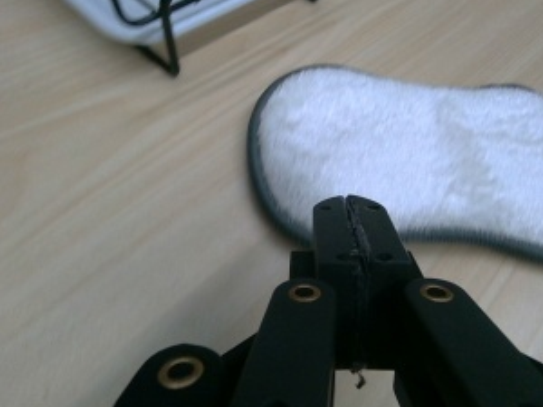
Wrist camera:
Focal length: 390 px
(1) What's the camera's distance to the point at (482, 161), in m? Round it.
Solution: 0.17 m
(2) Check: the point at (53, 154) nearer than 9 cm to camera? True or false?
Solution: false
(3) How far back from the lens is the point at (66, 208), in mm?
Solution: 158 mm
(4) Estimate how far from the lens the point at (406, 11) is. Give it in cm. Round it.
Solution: 25 cm
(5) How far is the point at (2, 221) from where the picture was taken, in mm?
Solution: 154 mm
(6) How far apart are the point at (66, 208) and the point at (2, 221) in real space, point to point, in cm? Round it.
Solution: 2 cm
